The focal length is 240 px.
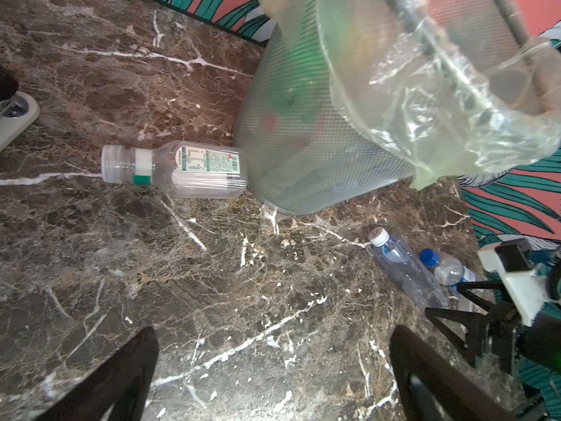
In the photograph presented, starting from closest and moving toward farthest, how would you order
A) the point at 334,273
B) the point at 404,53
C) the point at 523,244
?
1. the point at 404,53
2. the point at 523,244
3. the point at 334,273

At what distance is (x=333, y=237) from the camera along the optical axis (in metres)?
0.428

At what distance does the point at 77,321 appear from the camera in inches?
9.28

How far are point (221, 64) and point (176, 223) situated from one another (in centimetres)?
27.9

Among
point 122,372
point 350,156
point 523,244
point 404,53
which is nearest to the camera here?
point 122,372

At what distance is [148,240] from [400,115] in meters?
0.288

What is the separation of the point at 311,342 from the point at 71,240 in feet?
1.071

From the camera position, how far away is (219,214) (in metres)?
0.337

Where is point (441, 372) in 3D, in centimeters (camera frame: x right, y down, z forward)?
(4.7, 4.4, 7.2)

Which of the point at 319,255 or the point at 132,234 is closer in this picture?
the point at 132,234

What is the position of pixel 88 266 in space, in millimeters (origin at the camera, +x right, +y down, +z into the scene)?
(-208, 57, 251)

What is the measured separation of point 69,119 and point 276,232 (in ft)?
0.992

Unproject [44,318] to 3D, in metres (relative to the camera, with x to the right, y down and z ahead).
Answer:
(-0.230, 0.098, 0.225)

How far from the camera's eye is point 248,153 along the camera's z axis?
13.20 inches

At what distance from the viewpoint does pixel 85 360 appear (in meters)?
0.231

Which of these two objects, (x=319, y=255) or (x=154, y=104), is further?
(x=319, y=255)

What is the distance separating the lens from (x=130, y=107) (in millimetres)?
315

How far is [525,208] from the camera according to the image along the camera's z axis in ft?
2.127

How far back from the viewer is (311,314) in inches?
14.43

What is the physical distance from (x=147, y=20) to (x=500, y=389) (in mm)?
954

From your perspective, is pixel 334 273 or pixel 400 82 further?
pixel 334 273

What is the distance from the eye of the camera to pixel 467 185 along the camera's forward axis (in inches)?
30.23

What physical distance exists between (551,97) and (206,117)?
1.293ft
